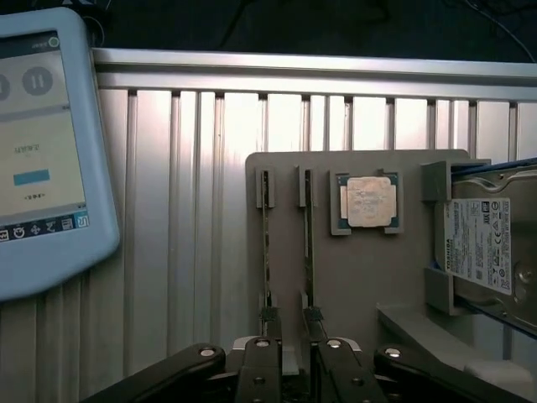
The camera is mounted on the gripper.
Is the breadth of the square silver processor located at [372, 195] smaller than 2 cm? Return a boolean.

False

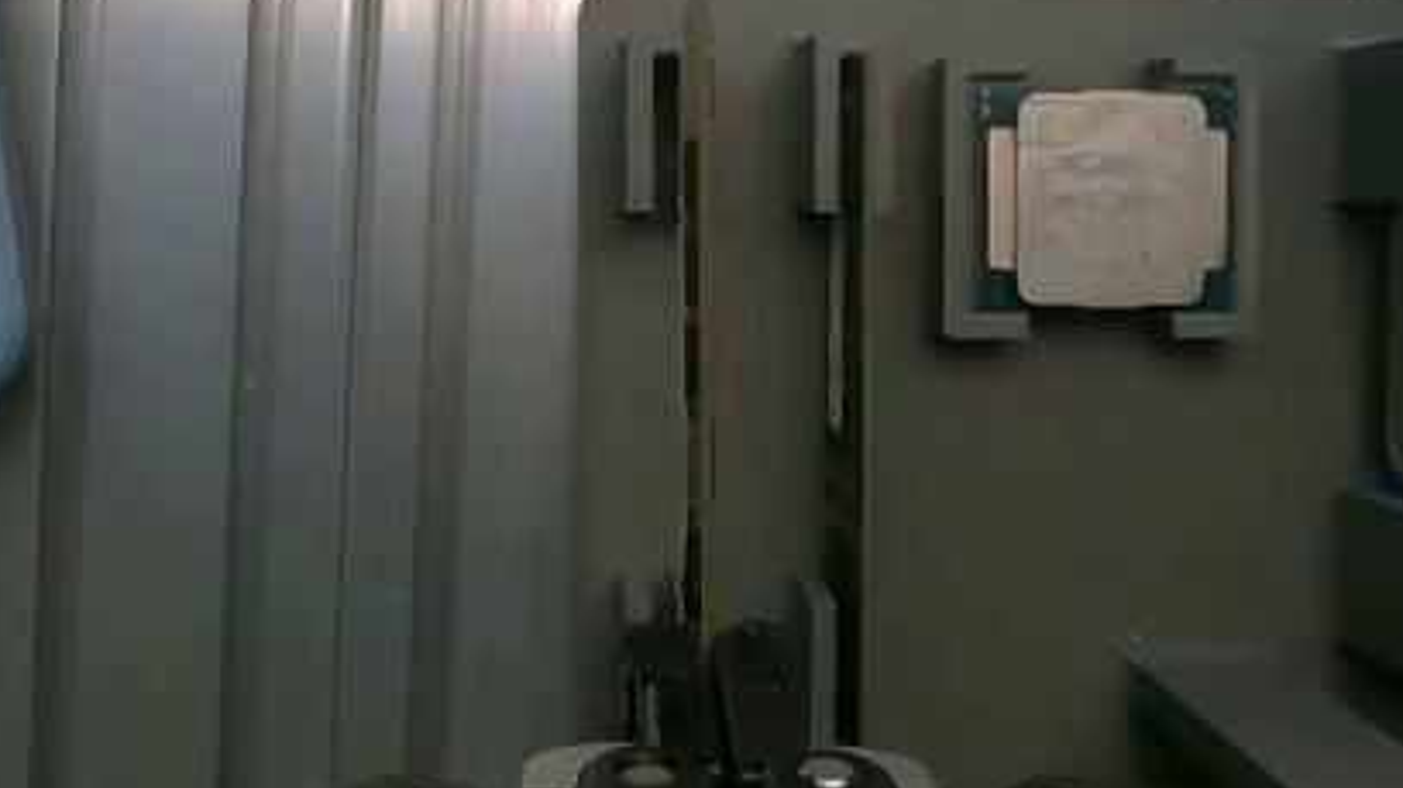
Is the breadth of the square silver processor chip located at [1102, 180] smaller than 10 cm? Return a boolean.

True

